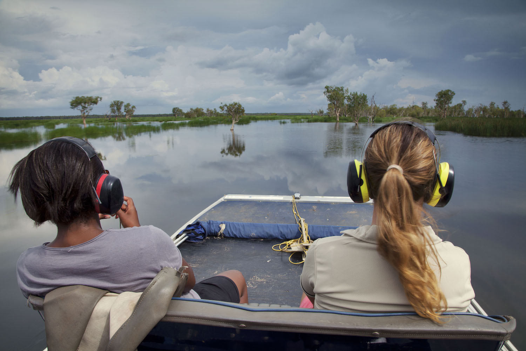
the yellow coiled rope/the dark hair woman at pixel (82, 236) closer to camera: the dark hair woman
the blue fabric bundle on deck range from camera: 204.7 centimetres
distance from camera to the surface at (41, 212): 83.0 centimetres
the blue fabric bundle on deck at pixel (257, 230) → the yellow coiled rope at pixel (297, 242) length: 27.1 centimetres
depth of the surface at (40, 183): 80.2 centimetres
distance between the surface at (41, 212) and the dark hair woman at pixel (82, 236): 12.0 centimetres
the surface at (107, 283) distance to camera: 81.6 centimetres
